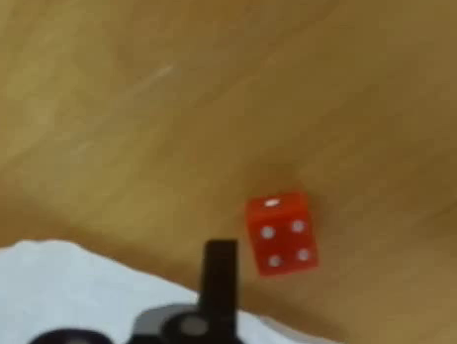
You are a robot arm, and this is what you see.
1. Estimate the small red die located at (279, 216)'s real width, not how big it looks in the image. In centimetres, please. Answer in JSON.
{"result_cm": 1.4}
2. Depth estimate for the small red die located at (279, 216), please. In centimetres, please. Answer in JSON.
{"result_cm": 16.8}
